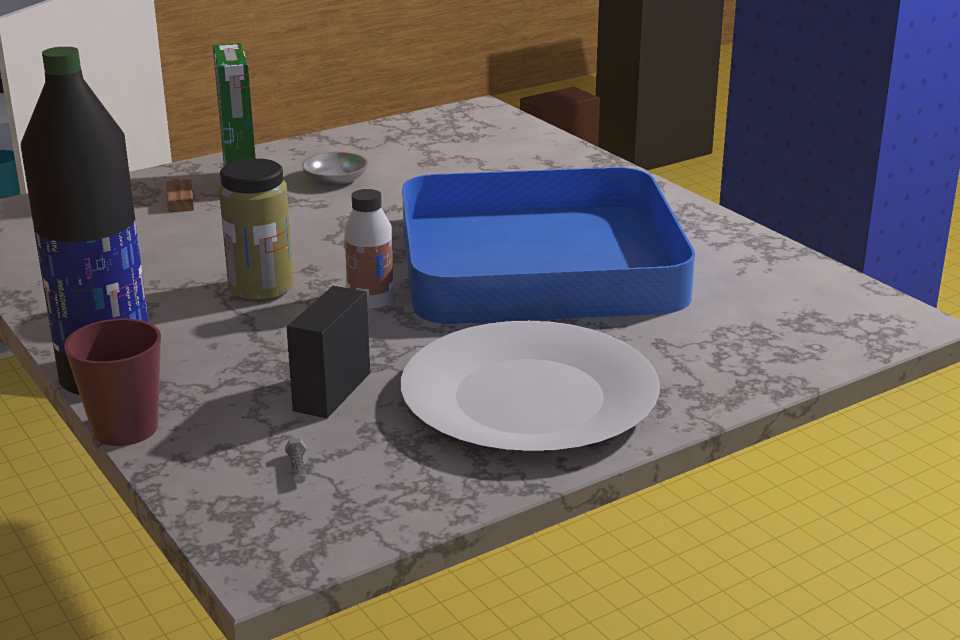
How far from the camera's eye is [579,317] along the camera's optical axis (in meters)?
1.415

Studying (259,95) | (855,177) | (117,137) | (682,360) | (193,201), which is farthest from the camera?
(259,95)

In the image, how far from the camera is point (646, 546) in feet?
7.662

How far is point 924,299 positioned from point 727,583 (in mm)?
858

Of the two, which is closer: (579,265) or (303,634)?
(579,265)

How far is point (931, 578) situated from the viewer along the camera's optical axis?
2.257m

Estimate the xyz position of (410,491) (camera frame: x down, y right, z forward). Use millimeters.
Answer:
(140, -57, 1143)

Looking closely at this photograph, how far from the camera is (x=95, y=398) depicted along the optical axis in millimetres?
1177

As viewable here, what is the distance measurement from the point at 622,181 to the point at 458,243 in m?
0.222

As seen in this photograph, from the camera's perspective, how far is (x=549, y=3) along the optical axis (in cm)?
442.8

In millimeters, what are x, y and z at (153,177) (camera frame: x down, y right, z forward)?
(-180, -412, 1761)

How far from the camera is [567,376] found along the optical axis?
4.271 ft

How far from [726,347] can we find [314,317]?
1.340ft

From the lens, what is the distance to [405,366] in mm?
1288

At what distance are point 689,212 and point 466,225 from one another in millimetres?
268

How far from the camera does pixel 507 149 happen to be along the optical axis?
184.6 cm

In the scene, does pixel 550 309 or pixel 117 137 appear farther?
pixel 550 309
